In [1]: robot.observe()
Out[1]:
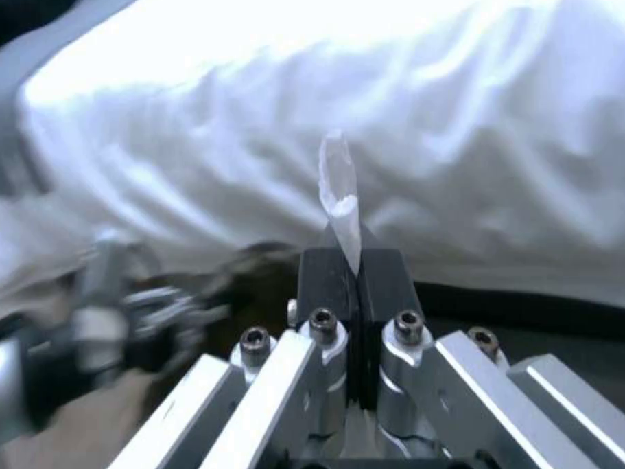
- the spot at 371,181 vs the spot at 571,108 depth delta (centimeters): 9.9
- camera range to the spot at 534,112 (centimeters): 26.3
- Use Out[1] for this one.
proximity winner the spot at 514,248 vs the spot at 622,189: spot at 622,189
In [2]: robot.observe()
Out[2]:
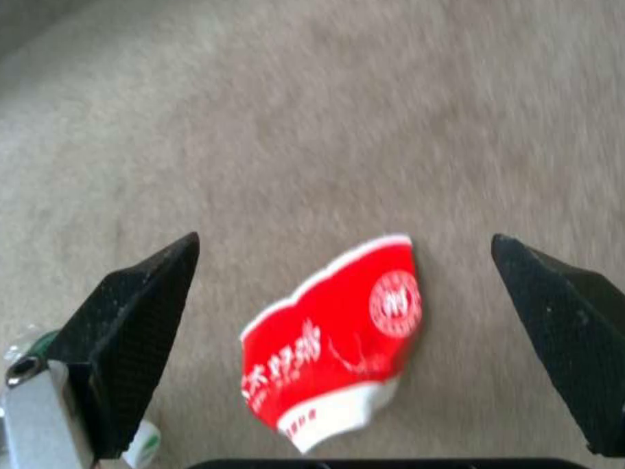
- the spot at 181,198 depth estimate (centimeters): 36.4
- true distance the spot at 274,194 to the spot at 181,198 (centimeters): 11.4
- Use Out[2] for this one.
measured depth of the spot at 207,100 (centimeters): 36.1
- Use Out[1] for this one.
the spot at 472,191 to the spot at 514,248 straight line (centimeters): 5.9
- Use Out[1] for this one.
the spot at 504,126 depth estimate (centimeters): 27.4
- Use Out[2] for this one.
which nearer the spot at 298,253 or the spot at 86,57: spot at 298,253
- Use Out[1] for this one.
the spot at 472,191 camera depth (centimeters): 30.2
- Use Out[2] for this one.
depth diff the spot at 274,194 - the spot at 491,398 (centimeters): 7.8
